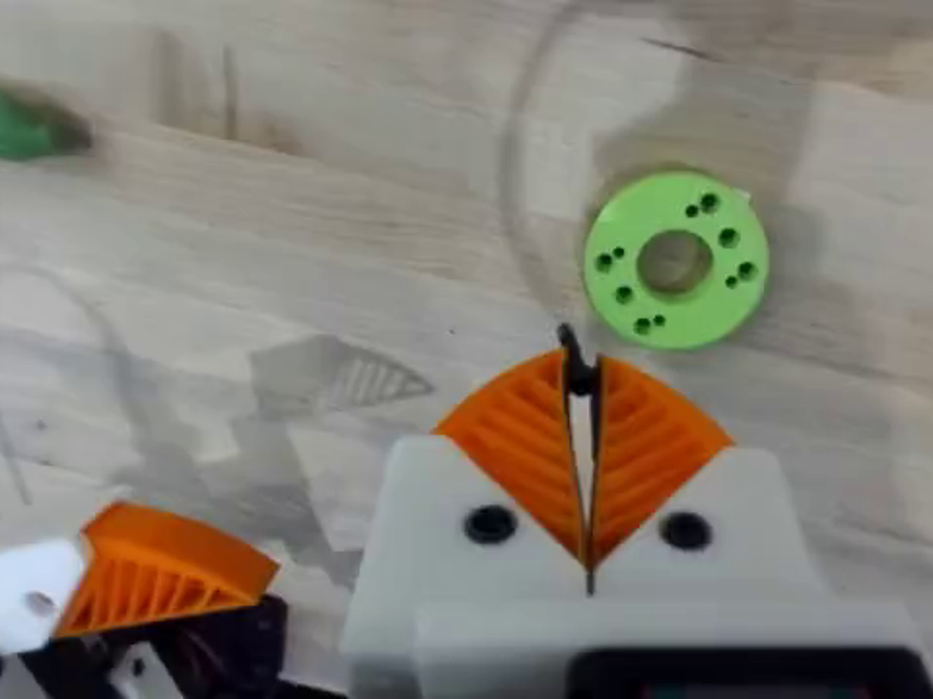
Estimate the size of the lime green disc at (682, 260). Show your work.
True size ≈ 8.9 cm
Edges: (584, 260), (768, 260)
Size in the image = 768 − 584 = 184 px
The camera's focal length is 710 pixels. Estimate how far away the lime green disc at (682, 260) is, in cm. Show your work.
Distance = focal length × true size ÷ size in the image = 710 × 8.9 ÷ 184 = 34.3 cm
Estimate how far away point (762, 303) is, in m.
0.37
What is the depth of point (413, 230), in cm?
37.3
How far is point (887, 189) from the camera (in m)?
0.34
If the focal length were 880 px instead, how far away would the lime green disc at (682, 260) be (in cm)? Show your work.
Distance = focal length × true size ÷ size in the image = 880 × 8.9 ÷ 184 = 42.6 cm
